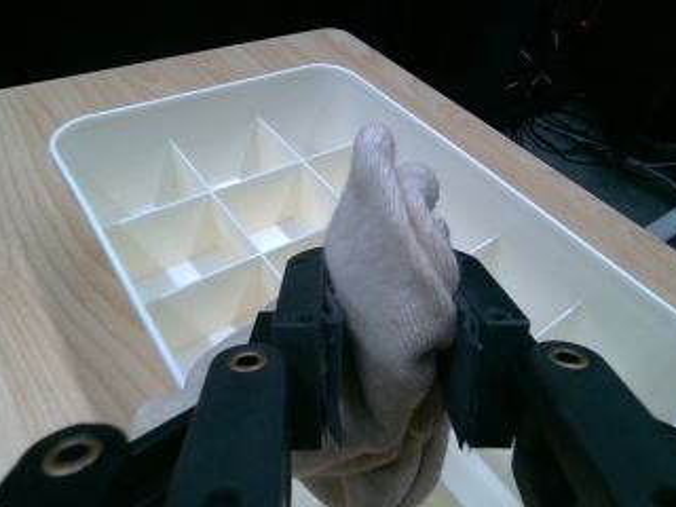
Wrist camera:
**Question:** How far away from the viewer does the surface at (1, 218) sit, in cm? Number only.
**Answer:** 30.0

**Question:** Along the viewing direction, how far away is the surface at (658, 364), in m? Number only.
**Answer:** 0.216

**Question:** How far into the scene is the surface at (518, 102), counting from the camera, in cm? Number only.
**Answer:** 163.7

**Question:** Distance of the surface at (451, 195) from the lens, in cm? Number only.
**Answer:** 28.7

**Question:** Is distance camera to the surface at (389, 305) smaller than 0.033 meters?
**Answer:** no

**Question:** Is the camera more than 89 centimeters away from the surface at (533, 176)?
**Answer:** no

